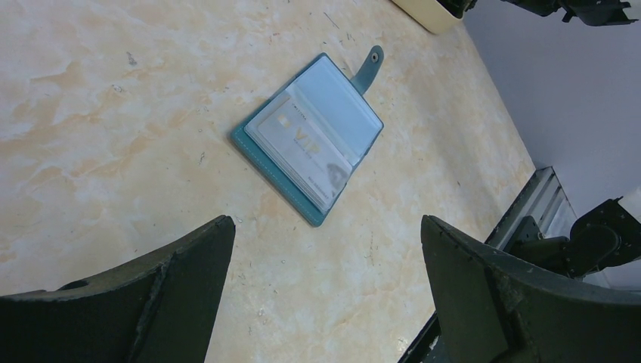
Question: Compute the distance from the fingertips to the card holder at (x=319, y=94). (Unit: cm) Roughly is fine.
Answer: Something like 19 centimetres.

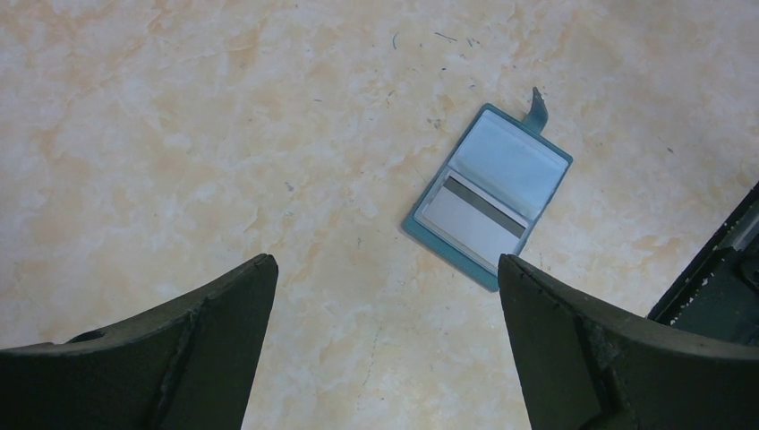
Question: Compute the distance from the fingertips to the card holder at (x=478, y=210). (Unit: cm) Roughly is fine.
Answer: Something like 22 centimetres.

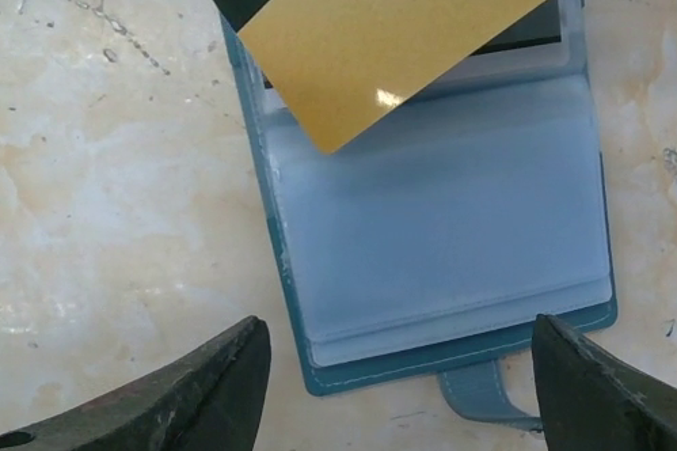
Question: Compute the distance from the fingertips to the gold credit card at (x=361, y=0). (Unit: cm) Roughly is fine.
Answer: Something like 8 centimetres.

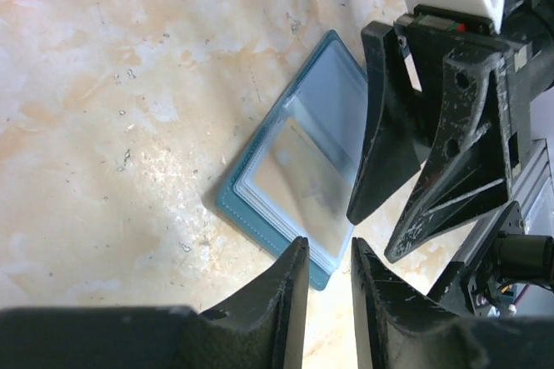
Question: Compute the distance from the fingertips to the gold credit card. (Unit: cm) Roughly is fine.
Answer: Something like 9 centimetres.

